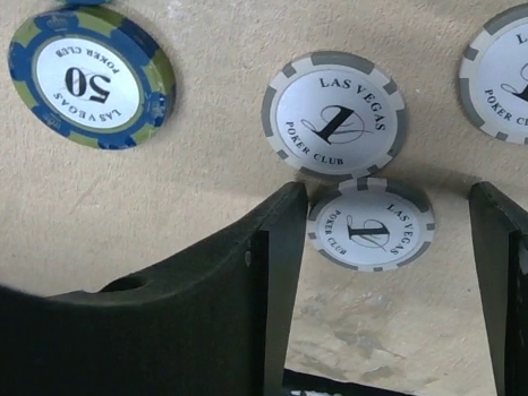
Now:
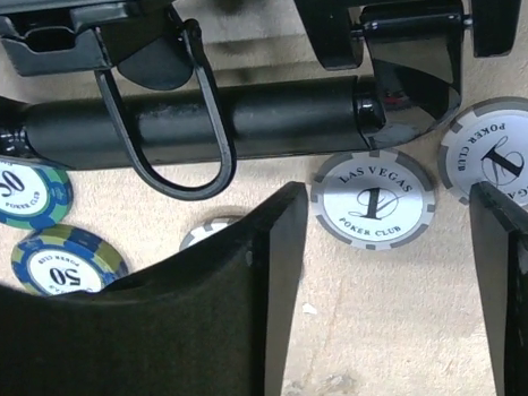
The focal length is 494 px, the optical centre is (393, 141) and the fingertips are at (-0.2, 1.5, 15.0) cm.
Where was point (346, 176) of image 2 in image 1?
[526, 35]
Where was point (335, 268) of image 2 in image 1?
[451, 158]
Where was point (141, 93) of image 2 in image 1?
out of view
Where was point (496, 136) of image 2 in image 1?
out of view
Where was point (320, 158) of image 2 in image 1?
[510, 2]
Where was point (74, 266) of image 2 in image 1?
[109, 72]
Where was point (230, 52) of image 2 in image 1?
out of view
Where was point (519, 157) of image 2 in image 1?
out of view
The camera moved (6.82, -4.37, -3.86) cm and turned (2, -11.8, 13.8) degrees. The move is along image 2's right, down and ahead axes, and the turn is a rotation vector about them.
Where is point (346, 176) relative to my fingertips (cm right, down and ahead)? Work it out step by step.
Match in image 1: (526, 35)
Lens distortion: small
With the camera's turn undone = (526, 35) rotated by (-2, 11.8, -13.8) degrees = (610, 2)
Shift in x = 610 − 346 = 264 px
Pixels from centre = 610 − 393 = 217 px
Depth = (focal length × move right − pixels from centre × move ahead) ÷ shift = (494 × 6.82 − 217 × (-3.86)) ÷ 264 = (3369.08 − (-837.62)) ÷ 264 = 4206.7 ÷ 264 = 15.9 cm
Right of the camera = (x − centre x) × depth ÷ focal length = (346 − 393) × 15.9 ÷ 494 = -1.5 cm
Down from the camera = (y − centre y) × depth ÷ focal length = (176 − 141) × 15.9 ÷ 494 = 1.1 cm
Offset = (right, down, depth) − fingertips = (-1.5, 1.1, 15.9) − (-0.2, 1.5, 15.0) = (-1.3, -0.4, 0.9) cm
If I closed now, would that point be between the fingertips? maybe
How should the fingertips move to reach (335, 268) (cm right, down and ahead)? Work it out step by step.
Match in image 1: (451, 158)
Lens distortion: small
With the camera's turn undone = (451, 158) rotated by (-2, 11.8, -13.8) degrees = (562, 149)
Shift in x = 562 − 335 = 227 px
Pixels from centre = 562 − 393 = 169 px
Depth = (focal length × move right − pixels from centre × move ahead) ÷ shift = (494 × 6.82 − 169 × (-3.86)) ÷ 227 = (3369.08 − (-652.34)) ÷ 227 = 4021.42 ÷ 227 = 17.7 cm
Right of the camera = (x − centre x) × depth ÷ focal length = (335 − 393) × 17.7 ÷ 494 = -2.1 cm
Down from the camera = (y − centre y) × depth ÷ focal length = (268 − 141) × 17.7 ÷ 494 = 4.6 cm
Offset = (right, down, depth) − fingertips = (-2.1, 4.6, 17.7) − (-0.2, 1.5, 15.0) = (-1.9, 3.1, 2.7) cm
If I closed now, would that point be between the fingertips? no
